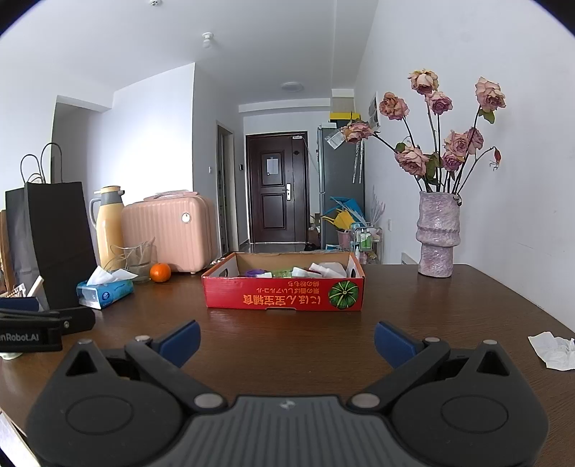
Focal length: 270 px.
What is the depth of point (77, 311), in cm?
15.1
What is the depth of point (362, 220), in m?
2.50
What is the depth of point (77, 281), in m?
0.54
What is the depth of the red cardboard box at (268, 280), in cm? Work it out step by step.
Physical size: about 32.4 cm
Opposite edges: (202, 280), (363, 281)
Apparent size = sqrt((363 - 202)^2 + (281 - 280)^2) = 161 px
Distance = focal length * physical size / apparent size = 270 * 32.4 / 161 = 54.3 cm
